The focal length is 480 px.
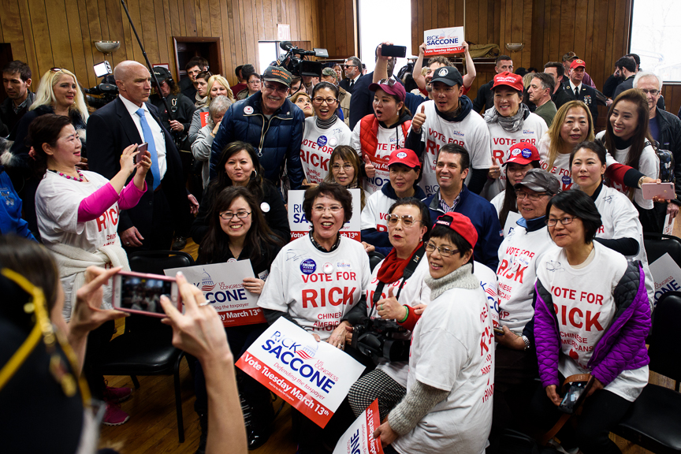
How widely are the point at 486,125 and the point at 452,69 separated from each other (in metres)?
0.47

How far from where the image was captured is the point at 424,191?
11.7 feet

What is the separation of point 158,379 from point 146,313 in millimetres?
2492

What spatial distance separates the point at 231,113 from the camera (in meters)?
3.66

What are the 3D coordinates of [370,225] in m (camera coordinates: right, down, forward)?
(0.21, -0.01, 3.33)

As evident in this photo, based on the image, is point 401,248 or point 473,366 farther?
point 401,248

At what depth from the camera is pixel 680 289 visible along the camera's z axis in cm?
254

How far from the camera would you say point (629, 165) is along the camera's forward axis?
120 inches

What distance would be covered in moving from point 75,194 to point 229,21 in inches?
281

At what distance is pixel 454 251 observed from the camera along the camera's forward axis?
6.30 ft

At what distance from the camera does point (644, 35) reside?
846 centimetres

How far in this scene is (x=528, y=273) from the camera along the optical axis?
2484 mm

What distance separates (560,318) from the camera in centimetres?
221

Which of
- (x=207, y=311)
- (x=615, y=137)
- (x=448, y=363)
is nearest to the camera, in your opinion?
(x=207, y=311)

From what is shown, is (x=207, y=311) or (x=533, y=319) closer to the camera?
(x=207, y=311)

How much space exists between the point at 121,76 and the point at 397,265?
2.27 m

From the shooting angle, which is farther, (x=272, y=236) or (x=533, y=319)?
(x=272, y=236)

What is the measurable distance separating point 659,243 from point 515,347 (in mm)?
1175

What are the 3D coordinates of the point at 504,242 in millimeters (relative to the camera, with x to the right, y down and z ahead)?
(936, 87, 2713)

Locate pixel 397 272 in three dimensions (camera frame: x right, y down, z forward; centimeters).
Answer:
(28, 23, 238)

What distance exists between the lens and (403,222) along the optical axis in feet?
7.97

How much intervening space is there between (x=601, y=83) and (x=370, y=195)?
773 centimetres

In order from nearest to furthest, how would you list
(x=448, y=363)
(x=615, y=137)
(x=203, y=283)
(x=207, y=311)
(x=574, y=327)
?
(x=207, y=311), (x=448, y=363), (x=574, y=327), (x=203, y=283), (x=615, y=137)
